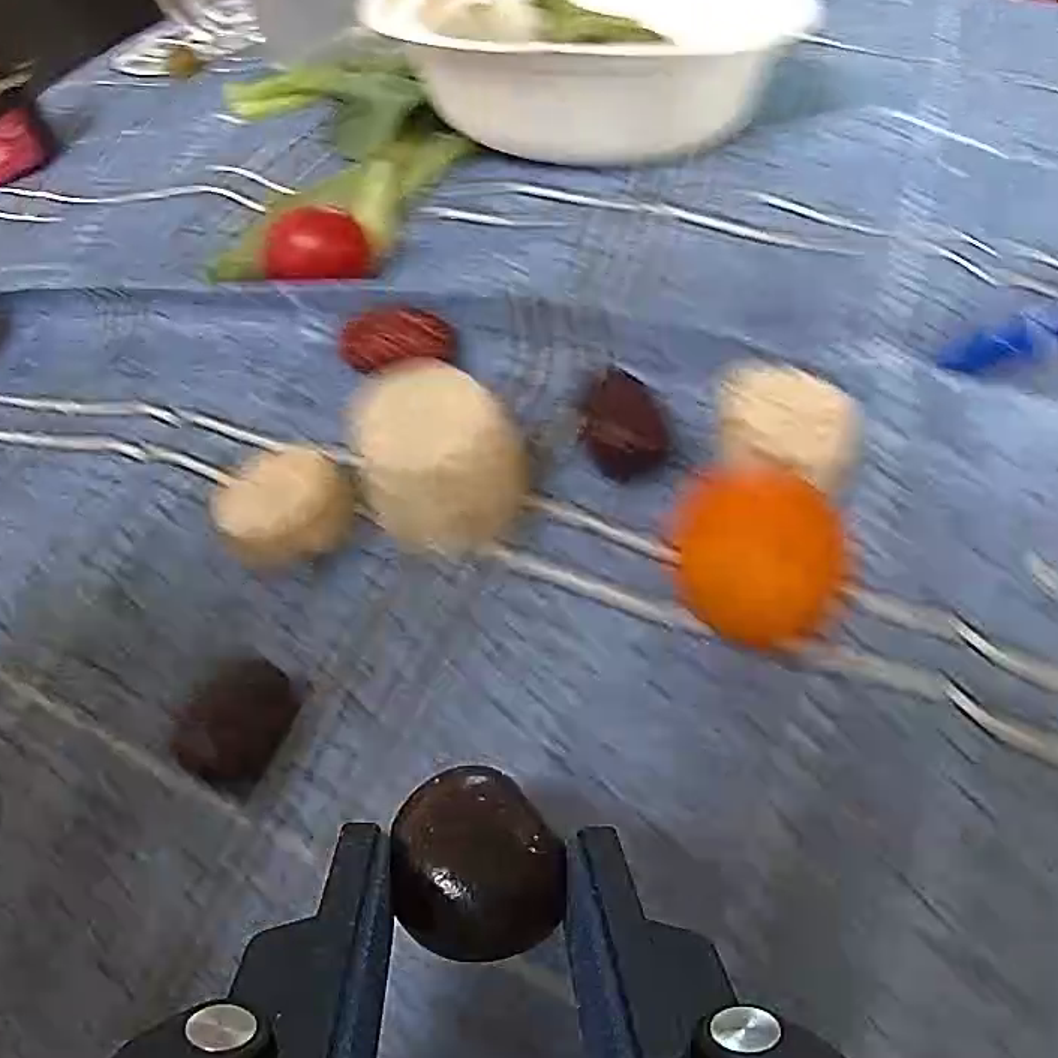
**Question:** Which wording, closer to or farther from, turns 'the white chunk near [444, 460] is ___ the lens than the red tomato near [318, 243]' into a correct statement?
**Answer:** closer to

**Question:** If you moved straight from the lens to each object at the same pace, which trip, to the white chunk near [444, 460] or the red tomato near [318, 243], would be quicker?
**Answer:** the white chunk

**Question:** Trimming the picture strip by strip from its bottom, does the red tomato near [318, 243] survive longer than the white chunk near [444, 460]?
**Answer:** yes

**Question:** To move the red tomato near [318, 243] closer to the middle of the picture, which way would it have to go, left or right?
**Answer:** right

